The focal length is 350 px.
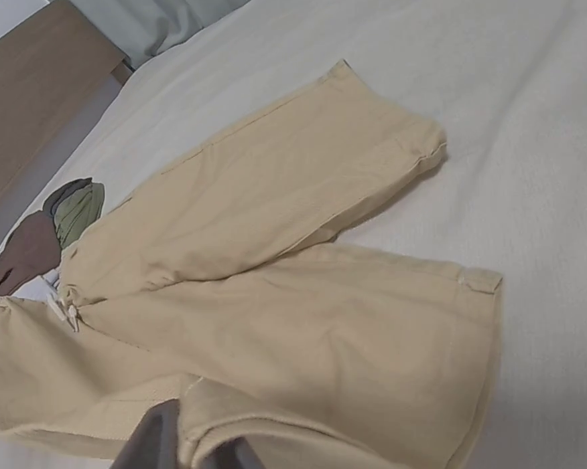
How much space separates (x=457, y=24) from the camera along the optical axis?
1.175 feet

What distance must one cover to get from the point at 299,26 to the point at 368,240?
530 mm

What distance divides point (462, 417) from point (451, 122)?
213 mm

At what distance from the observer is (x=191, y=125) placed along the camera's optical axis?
0.553 m

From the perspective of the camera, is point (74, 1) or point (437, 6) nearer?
point (437, 6)

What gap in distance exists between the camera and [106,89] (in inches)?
46.94

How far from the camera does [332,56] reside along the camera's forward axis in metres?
0.454

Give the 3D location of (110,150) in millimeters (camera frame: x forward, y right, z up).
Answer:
(727, -422, 203)

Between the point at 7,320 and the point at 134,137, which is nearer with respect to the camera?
the point at 7,320

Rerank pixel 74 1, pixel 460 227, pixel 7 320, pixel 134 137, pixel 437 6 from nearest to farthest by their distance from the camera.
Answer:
pixel 460 227
pixel 7 320
pixel 437 6
pixel 134 137
pixel 74 1

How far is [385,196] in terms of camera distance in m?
0.246

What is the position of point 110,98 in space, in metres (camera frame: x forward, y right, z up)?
(1.207, -0.714, 0.563)

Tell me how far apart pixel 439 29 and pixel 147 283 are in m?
0.421

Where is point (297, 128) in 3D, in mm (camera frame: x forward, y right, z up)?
(366, 7, 111)

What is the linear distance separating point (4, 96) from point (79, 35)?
0.440 m

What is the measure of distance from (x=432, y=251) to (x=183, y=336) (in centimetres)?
17.9

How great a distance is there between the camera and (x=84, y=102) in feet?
3.591

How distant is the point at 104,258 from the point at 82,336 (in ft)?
0.369

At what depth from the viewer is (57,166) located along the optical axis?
996 millimetres

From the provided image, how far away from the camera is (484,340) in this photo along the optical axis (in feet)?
0.561

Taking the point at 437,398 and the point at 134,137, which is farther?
the point at 134,137

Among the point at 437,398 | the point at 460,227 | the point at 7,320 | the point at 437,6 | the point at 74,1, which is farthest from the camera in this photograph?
the point at 74,1

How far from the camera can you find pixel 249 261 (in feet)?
0.885
